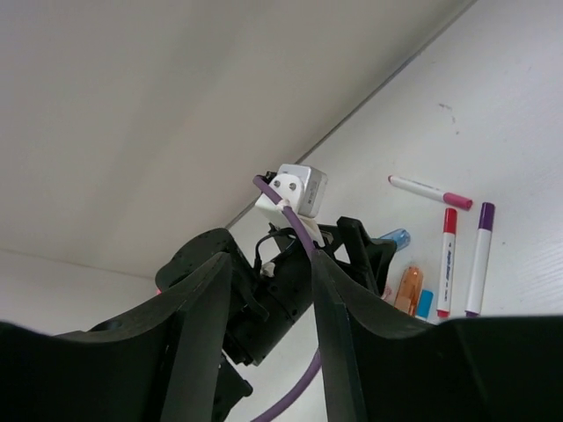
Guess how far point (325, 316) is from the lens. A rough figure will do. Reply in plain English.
Point (325, 316) is at a depth of 10 centimetres.
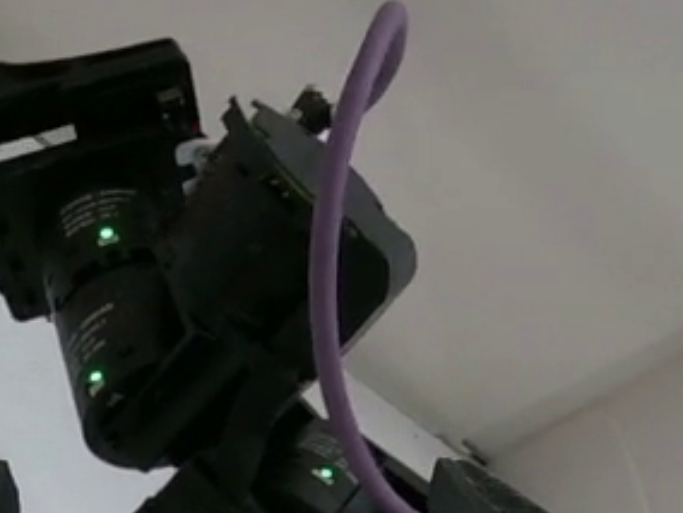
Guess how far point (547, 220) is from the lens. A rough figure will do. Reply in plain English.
Point (547, 220) is at a depth of 84 centimetres.
